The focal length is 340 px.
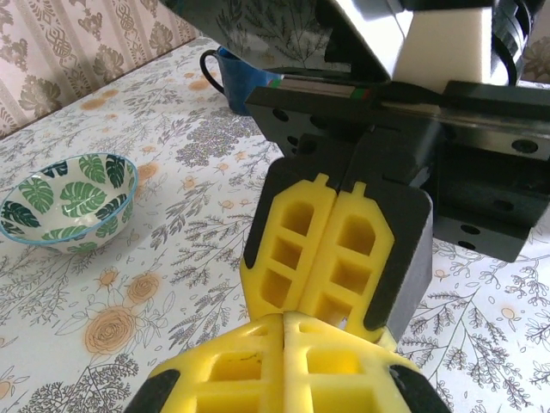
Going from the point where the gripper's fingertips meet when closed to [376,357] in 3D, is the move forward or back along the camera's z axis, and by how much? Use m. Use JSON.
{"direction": "back", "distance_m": 0.027}

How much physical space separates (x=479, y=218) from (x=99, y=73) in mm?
689

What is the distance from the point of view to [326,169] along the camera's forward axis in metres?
0.104

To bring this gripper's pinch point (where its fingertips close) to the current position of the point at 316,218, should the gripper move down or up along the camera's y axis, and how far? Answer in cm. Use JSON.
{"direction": "up", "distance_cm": 3.1}

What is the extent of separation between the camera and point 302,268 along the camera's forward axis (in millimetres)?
100

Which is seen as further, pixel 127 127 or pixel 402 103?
pixel 127 127

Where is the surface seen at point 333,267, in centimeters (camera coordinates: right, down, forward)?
(1.6, 1.7, 9.6)

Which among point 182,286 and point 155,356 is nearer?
point 155,356

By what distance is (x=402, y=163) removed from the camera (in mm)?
91

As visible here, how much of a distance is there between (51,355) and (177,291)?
0.336 ft

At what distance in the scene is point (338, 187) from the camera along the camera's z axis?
0.100 meters

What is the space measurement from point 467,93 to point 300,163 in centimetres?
5.1

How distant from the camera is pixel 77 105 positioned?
0.564m

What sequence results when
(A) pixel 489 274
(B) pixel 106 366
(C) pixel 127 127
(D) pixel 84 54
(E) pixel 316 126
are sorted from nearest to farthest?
(E) pixel 316 126 < (B) pixel 106 366 < (A) pixel 489 274 < (C) pixel 127 127 < (D) pixel 84 54

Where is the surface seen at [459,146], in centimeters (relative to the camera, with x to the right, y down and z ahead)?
(5.6, -1.9, 10.2)

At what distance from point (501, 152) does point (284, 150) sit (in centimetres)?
7.8

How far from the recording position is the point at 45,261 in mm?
323

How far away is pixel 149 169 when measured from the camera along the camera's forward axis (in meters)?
0.419

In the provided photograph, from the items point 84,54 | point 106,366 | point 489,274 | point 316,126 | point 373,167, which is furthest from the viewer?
point 84,54

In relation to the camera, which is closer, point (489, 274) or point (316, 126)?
point (316, 126)

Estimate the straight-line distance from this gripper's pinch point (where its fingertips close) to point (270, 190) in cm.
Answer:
4.4

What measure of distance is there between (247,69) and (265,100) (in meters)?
0.349

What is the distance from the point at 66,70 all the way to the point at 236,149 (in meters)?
0.365

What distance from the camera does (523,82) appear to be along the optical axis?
524mm

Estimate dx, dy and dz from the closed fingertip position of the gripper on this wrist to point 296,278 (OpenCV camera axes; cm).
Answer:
(0.4, -1.3, 0.7)

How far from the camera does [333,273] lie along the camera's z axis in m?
0.096

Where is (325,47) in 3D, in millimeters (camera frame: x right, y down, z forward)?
(12, -39, 81)
